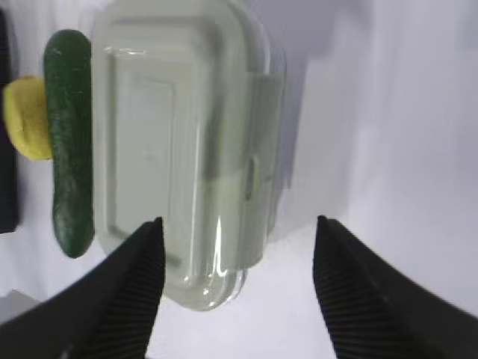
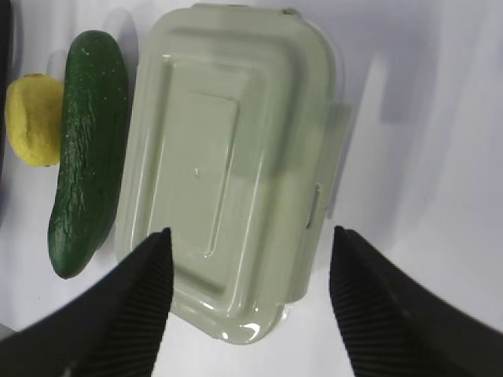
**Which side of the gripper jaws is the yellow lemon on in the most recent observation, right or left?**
left

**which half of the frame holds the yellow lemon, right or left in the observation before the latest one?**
left

